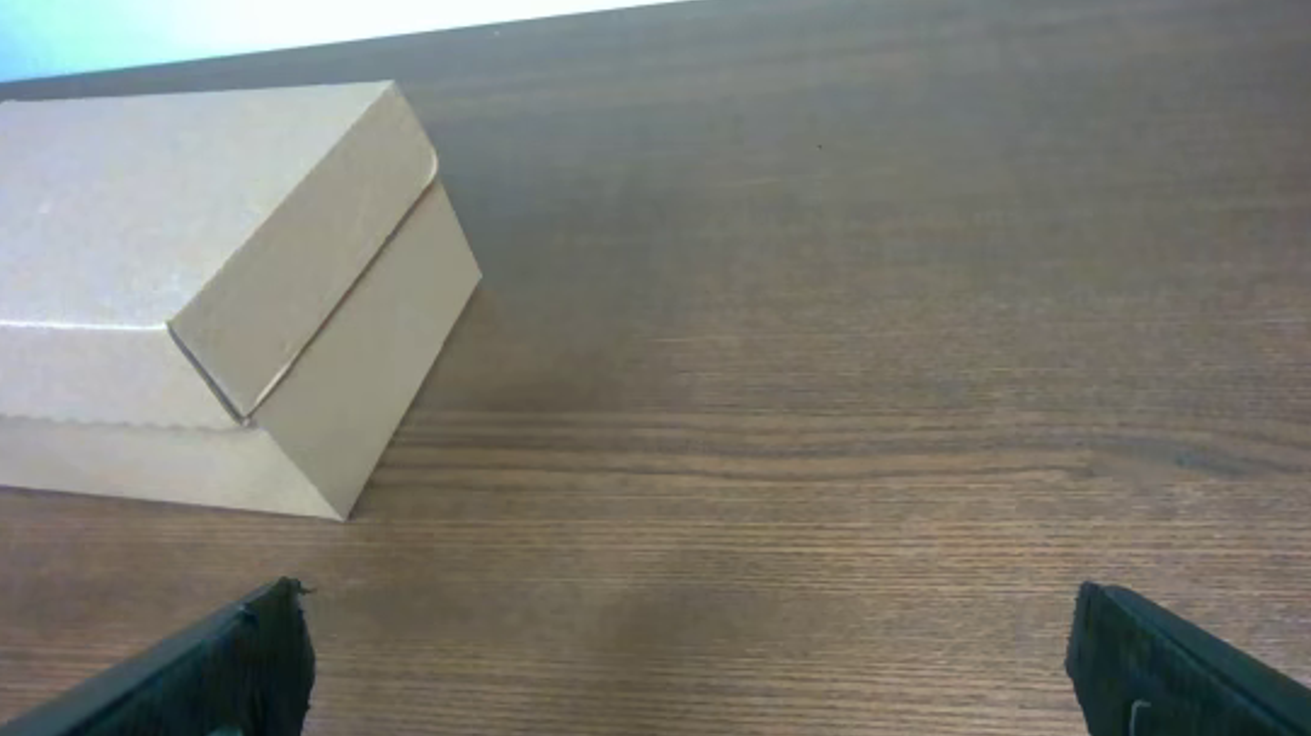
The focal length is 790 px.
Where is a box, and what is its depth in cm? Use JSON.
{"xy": [207, 274], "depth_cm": 22.1}
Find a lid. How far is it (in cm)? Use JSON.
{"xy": [163, 226], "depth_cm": 24.5}
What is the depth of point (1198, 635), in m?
0.077
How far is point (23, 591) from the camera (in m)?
0.278
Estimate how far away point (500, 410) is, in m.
0.308
